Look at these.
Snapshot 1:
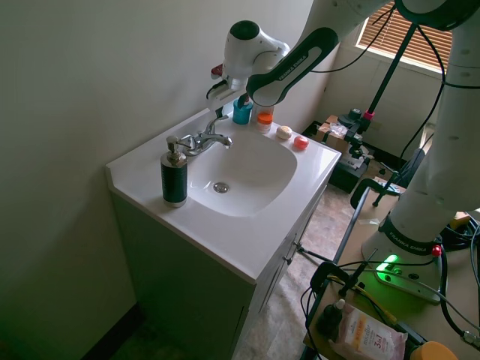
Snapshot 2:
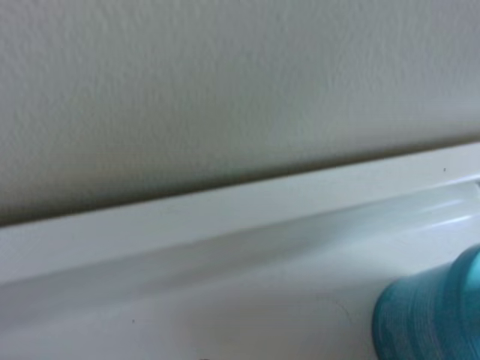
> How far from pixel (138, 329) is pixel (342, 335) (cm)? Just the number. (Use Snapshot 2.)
9.9
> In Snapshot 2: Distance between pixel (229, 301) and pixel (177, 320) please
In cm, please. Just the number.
2.6
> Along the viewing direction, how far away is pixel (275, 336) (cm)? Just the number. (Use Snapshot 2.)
21.6
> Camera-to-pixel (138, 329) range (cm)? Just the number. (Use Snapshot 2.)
20.2
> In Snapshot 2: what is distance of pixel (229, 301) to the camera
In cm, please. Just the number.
21.7
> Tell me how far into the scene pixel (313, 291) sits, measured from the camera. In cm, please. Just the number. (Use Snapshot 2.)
23.0
